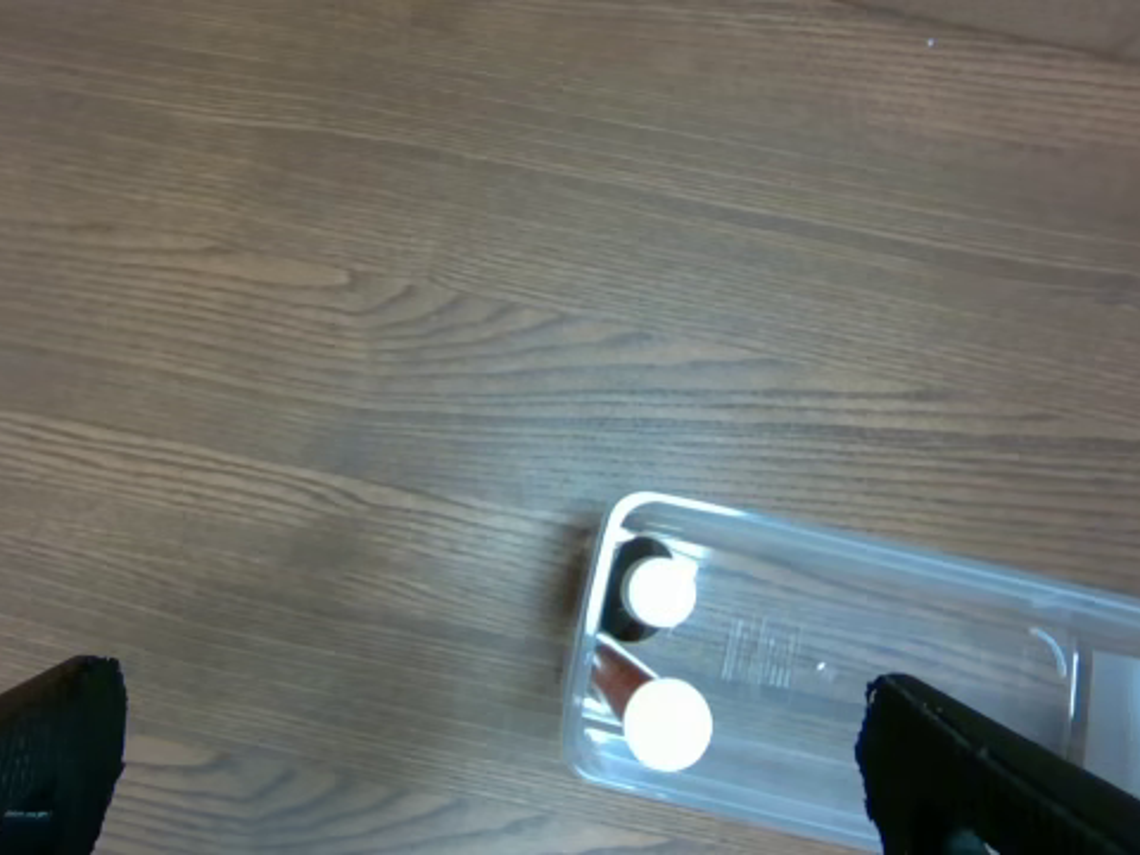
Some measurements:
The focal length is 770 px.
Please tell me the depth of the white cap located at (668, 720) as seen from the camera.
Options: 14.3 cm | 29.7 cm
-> 29.7 cm
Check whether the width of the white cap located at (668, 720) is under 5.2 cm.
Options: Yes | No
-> Yes
